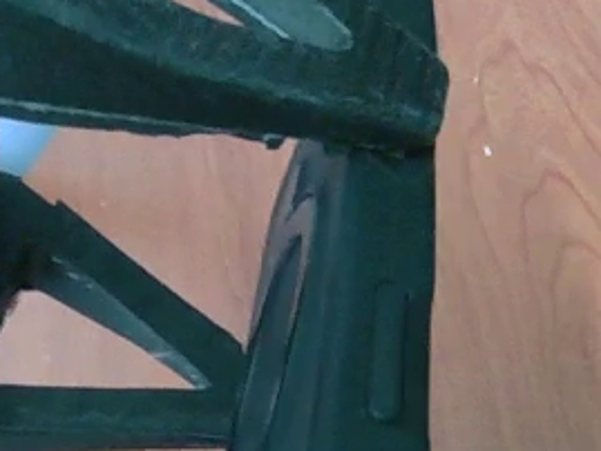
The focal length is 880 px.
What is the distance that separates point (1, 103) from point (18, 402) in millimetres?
80

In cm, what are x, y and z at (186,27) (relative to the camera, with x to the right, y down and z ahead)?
(-1.2, -2.1, 9.6)

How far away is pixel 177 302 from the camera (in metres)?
0.182

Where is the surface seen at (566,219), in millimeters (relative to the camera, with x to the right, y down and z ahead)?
(89, -1, 303)

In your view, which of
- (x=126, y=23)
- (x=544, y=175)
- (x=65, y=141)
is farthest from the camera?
(x=65, y=141)

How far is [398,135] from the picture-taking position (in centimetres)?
10.7

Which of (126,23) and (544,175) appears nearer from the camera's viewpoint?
(126,23)

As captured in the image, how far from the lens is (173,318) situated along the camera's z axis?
179 mm

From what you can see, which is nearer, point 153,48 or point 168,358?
point 153,48

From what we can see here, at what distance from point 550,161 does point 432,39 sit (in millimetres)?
208

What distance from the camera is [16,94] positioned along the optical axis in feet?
0.308

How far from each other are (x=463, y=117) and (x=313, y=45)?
0.258 meters

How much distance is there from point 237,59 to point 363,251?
0.025 metres

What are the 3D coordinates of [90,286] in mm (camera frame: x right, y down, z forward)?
(-44, 13, 180)

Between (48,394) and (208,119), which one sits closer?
(208,119)

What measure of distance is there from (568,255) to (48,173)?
0.541 meters

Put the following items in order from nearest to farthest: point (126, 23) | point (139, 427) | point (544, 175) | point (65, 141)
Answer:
point (126, 23), point (139, 427), point (544, 175), point (65, 141)

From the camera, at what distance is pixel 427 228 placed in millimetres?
102

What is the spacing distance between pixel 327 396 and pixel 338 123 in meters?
0.035

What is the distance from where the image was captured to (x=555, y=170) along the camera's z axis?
312 millimetres

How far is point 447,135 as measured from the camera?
1.181 feet

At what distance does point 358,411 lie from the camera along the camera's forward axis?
0.271 feet

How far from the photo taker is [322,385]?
0.278 ft
